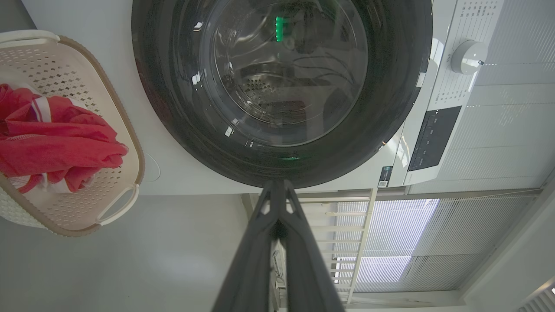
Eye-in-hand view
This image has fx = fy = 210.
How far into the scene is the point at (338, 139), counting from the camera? 42.2 cm
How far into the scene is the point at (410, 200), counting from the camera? 164.1 cm
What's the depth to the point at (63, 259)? 40.1 cm
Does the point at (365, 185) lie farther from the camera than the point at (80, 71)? yes
